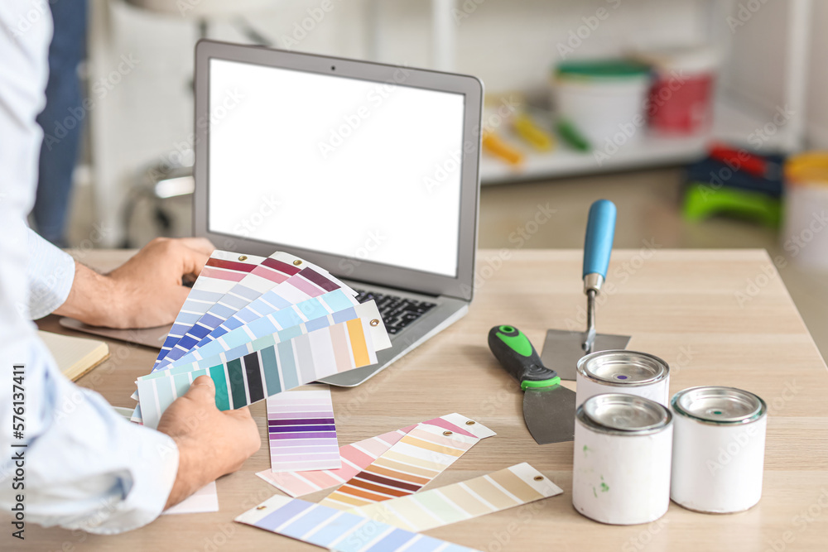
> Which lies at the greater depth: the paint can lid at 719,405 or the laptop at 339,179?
The laptop
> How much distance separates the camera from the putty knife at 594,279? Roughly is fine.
~1.4 metres
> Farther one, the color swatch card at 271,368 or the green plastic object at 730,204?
The green plastic object
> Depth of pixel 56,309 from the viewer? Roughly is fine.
~1.4 metres
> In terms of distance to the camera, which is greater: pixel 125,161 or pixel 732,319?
Pixel 125,161
